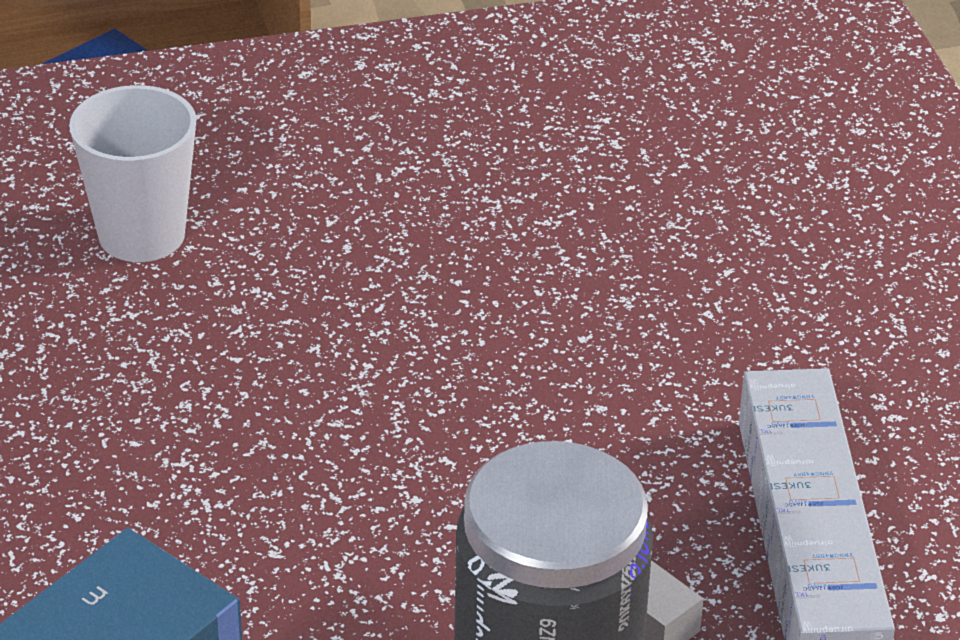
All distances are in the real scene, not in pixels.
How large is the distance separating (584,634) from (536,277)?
38.9 centimetres

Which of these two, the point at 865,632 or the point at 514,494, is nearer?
the point at 514,494

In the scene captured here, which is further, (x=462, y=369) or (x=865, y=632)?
(x=462, y=369)

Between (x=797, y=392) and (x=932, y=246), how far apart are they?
191 millimetres

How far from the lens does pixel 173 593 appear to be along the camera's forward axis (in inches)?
43.84

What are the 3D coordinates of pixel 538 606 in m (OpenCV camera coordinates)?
(0.024, 0.118, 1.151)

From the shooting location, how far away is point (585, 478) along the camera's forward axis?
1.178 m

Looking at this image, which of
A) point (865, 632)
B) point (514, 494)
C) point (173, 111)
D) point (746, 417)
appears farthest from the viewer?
point (173, 111)

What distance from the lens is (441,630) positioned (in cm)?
132.0

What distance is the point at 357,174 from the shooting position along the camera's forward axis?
1.587 m

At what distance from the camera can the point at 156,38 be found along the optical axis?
3.023m

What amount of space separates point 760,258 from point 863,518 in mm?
244

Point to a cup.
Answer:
(136, 168)

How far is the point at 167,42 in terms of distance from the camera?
9.902 feet

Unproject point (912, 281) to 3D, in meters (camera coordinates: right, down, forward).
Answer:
(0.236, -0.021, 1.523)

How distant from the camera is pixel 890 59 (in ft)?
5.521

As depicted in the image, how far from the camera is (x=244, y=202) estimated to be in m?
1.566

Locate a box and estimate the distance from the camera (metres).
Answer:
[811,509], 1.334 metres

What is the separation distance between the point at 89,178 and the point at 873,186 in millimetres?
442
